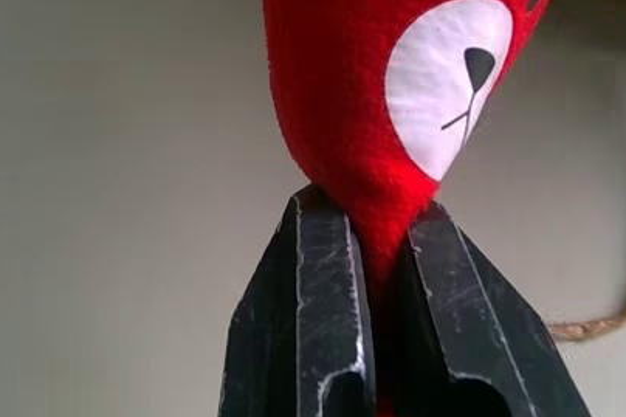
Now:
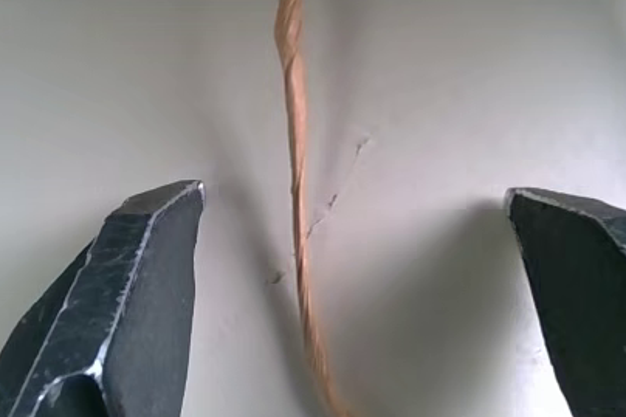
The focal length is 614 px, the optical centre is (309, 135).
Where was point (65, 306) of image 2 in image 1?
on the gripper
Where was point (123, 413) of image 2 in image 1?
on the gripper
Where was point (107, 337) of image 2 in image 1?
on the gripper
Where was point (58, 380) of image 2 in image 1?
on the gripper
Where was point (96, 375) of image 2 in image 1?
on the gripper
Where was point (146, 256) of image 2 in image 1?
on the gripper
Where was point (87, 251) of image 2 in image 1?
on the gripper
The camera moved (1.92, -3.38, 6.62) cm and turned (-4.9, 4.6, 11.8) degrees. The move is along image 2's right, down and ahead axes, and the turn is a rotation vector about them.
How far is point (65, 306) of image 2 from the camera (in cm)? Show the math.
In image 1: it moves with the camera, so can't triangulate
Estimated depth ≈ 6.5 cm
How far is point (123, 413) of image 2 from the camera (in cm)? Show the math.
In image 1: it moves with the camera, so can't triangulate
Estimated depth ≈ 6.3 cm
